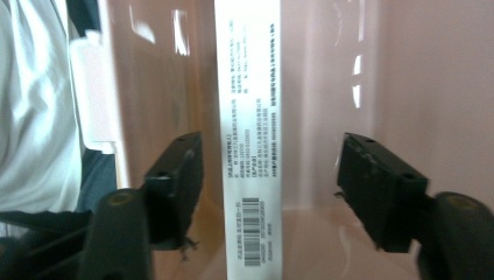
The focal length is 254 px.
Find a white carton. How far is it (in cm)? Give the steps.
Position in the image: (249, 117)
Endpoints: (221, 140), (279, 139)
Size in pixels = √((279 − 221)² + (140 − 139)²) = 58 px
Real size ≈ 2.6 cm
Depth = focal length × real size ÷ size in pixels = 254 × 2.6 ÷ 58 = 11.4 cm
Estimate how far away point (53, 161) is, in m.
0.247
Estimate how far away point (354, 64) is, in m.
0.197
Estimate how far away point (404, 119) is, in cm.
17.9
